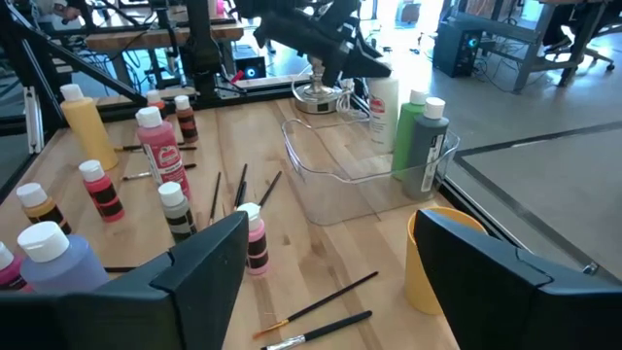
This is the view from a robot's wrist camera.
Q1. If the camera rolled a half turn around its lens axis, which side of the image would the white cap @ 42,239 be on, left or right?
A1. Right

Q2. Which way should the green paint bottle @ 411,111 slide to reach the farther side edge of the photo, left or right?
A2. Left

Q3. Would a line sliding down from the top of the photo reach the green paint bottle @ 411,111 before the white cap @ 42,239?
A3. Yes

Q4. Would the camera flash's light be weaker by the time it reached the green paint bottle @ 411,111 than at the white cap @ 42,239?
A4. Yes

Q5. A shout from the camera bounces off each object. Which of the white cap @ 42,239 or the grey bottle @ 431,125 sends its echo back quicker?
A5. The white cap

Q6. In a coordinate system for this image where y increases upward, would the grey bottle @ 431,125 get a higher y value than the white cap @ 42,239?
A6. Yes

